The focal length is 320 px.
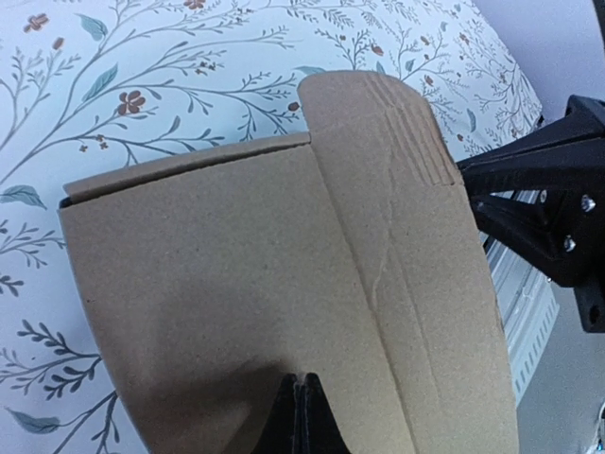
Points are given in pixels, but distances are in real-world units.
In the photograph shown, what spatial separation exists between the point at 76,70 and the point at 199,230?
129mm

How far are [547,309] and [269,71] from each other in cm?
34.3

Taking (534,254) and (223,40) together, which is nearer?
(534,254)

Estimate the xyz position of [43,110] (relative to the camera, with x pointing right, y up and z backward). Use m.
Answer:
(-0.131, 0.057, -0.121)

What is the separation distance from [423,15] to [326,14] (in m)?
0.144

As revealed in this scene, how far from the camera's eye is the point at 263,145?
110mm

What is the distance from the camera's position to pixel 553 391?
0.820 ft

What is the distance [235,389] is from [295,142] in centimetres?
8.7

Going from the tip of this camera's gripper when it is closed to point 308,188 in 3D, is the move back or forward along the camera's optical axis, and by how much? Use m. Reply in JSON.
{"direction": "forward", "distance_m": 0.019}

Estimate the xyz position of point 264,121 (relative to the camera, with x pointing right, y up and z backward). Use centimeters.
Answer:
(-2.0, 5.6, -17.2)

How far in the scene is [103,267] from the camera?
0.081 metres

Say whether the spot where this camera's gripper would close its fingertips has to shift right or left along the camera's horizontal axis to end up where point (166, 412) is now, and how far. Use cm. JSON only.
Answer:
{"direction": "left", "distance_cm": 4.0}

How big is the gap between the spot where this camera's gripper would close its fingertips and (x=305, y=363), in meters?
0.009

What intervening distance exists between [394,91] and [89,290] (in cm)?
13.0

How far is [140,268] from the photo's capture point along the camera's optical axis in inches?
3.35

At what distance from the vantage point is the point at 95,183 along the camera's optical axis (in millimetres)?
86

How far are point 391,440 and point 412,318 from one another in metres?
0.052

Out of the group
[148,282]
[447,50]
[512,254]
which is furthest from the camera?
[447,50]

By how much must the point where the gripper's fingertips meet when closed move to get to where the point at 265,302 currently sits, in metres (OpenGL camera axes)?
(-0.011, 0.028, -0.005)

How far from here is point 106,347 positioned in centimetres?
7.7

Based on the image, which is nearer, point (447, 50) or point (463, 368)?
point (463, 368)

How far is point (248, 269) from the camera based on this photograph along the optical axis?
98 mm

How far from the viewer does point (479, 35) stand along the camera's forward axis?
0.338 metres

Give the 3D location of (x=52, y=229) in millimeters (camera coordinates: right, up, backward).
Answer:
(-111, -3, -116)

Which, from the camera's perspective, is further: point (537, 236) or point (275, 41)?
point (275, 41)

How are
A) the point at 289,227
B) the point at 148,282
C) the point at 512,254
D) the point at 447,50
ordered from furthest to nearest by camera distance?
1. the point at 447,50
2. the point at 512,254
3. the point at 289,227
4. the point at 148,282

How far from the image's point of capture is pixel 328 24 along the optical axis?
0.213 m
